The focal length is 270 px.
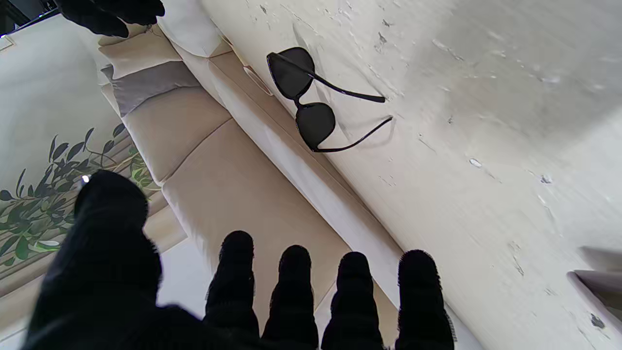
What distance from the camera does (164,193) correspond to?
0.516m

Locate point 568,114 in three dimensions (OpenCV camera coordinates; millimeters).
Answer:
(126, -30, 121)

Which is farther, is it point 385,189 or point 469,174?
point 385,189

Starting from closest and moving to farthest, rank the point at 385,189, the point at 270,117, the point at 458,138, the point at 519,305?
the point at 458,138, the point at 519,305, the point at 385,189, the point at 270,117

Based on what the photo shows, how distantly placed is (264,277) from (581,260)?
0.372 m

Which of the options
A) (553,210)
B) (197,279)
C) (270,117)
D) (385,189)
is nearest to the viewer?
(553,210)

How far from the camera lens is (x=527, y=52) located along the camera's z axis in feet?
0.397

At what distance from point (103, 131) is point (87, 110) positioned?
0.083 meters

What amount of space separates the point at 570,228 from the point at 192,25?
85.9cm

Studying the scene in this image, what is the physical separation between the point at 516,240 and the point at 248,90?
56.5 cm

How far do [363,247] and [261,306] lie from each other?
191mm

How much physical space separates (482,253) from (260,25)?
0.457 metres

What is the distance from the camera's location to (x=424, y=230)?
0.344 metres

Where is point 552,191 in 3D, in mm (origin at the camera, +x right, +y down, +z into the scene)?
(147, 7, 151)

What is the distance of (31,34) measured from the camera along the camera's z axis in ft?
1.941

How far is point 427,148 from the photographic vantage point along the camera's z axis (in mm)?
237

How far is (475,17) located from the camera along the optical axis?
0.134 m

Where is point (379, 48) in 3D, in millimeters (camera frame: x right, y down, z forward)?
(67, -107, 215)

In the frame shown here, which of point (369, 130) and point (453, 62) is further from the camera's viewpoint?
point (369, 130)

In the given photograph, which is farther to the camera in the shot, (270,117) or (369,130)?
(270,117)

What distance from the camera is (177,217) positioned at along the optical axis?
50.2cm

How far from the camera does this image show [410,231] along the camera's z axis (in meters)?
0.390

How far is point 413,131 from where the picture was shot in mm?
240
